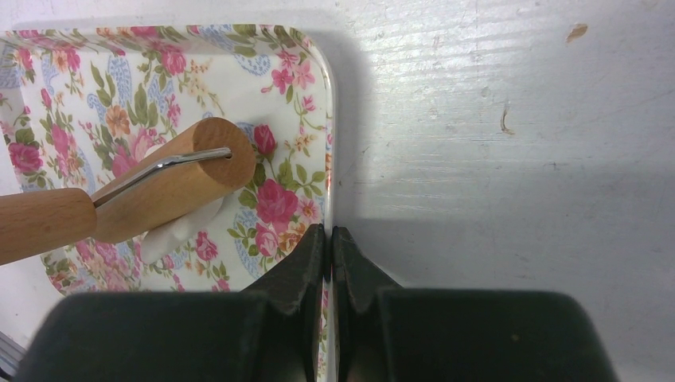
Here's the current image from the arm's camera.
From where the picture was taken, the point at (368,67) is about 123 millimeters away.
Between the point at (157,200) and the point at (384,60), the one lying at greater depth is the point at (157,200).
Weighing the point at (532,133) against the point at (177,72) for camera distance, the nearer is the point at (532,133).
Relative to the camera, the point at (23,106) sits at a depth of 253 millimeters.
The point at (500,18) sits 100 millimeters from the camera.
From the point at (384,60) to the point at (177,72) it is 107 millimeters.
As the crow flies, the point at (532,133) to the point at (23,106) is 330 millimeters.
